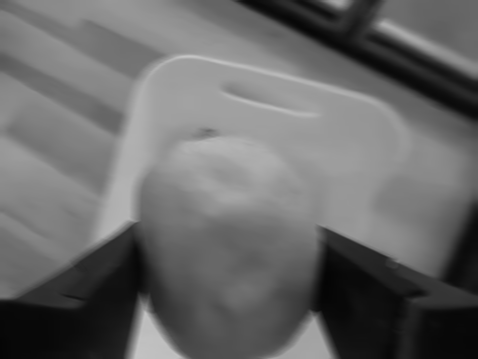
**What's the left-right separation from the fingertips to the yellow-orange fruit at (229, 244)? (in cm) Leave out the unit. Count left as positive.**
0.3

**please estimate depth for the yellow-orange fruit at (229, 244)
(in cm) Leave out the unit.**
7.8

